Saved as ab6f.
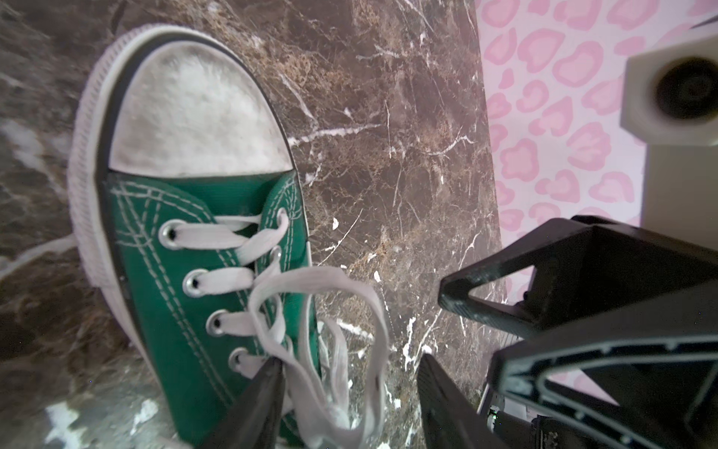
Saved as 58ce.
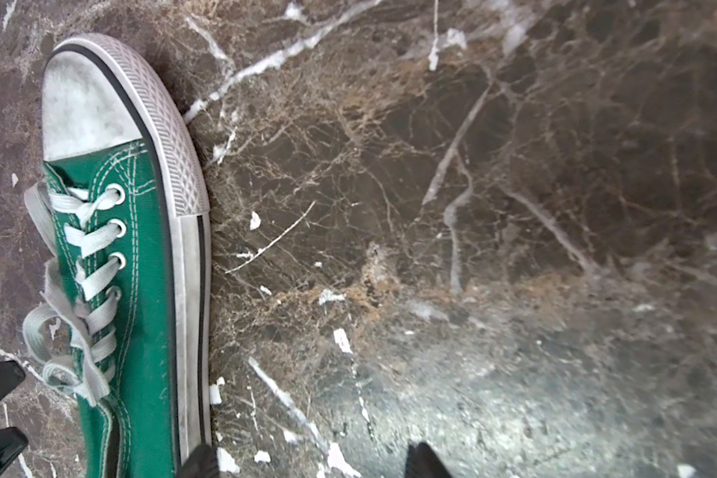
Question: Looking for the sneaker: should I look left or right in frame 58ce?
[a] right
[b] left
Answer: b

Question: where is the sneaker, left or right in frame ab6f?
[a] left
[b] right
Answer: a

